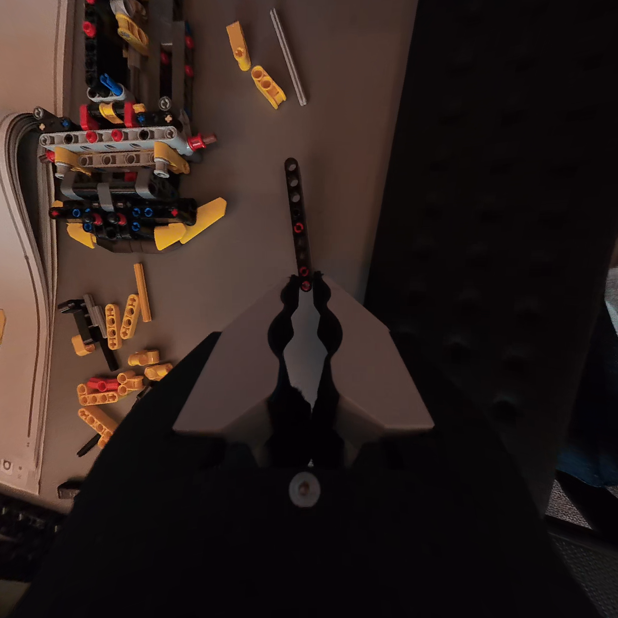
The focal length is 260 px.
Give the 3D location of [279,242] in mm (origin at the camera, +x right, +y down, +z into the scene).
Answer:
(-18, -41, 160)

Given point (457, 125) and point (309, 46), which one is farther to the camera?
point (309, 46)

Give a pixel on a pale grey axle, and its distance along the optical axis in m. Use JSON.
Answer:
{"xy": [287, 56], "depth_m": 0.147}

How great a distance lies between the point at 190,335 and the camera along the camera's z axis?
173mm

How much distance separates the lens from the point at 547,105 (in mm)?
110

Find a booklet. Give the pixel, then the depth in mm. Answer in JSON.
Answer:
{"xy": [20, 301], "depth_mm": 187}

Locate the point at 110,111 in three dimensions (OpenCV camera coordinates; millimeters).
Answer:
(-110, -109, 143)

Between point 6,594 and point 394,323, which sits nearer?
point 394,323

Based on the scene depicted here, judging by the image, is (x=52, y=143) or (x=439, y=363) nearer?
(x=439, y=363)

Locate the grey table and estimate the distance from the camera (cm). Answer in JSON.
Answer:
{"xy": [254, 267], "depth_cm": 16.3}

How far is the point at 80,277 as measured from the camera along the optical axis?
18.4cm

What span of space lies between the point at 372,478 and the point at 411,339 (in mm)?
88

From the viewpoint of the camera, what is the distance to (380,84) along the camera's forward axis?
144mm

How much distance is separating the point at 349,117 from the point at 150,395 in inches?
6.61

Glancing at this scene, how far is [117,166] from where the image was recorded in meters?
0.15

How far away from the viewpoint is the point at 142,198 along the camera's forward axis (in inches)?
5.95

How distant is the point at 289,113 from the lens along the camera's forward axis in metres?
0.15

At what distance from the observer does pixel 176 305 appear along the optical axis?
174mm

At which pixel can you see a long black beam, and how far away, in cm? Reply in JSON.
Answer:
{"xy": [295, 207], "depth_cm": 14.2}

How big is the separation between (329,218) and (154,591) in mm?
154

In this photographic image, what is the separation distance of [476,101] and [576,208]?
64mm
